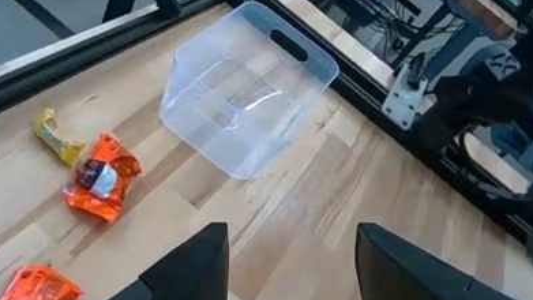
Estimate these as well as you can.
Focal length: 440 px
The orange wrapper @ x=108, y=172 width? 4.2 cm
